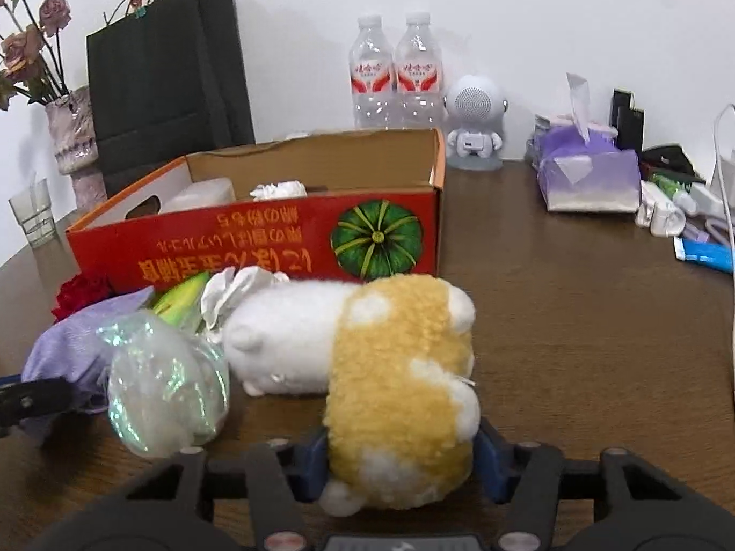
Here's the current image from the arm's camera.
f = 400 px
Name the side of the purple tissue pack where the plush toy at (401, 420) isn't, right or left.
right
Would a person facing the camera see the purple tissue pack to the left of the plush toy?
yes
If the lens is focused on the white robot speaker, should I tell the photographer to turn the focus nearer or farther to sharpen the plush toy?
nearer
Would the camera flash's light be weaker by the time it reached the plush toy than at the white robot speaker?
no
